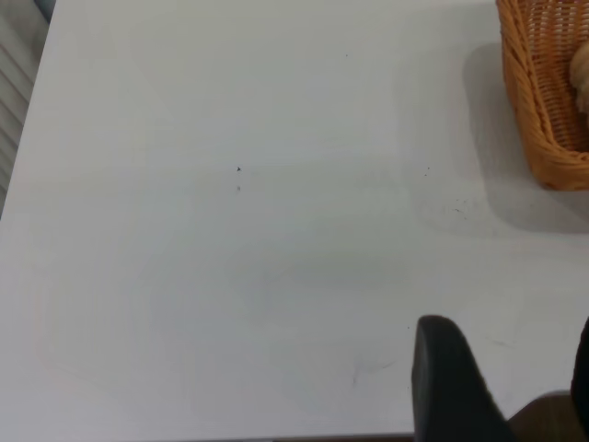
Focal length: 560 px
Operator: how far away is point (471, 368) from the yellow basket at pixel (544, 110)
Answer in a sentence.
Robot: They're about 0.35 m apart.
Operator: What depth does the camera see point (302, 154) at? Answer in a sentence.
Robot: That's 0.51 m.
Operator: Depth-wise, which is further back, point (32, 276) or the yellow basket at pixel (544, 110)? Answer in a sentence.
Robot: Point (32, 276) is further away.
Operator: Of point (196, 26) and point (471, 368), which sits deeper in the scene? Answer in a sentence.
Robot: Point (196, 26) is more distant.
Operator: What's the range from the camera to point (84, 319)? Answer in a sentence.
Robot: The depth is 0.46 m.
